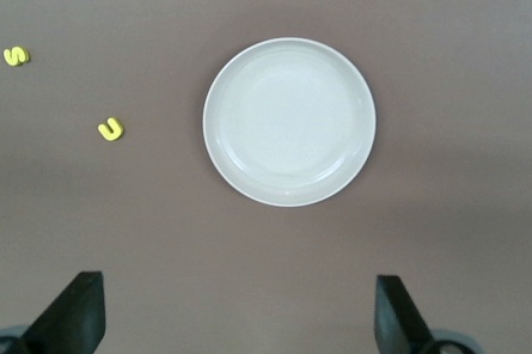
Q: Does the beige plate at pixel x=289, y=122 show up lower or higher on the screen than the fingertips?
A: higher
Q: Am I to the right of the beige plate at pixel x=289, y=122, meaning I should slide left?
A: no
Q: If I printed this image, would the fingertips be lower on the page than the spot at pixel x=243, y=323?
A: no
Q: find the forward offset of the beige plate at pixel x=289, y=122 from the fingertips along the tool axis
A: ~39.2 cm
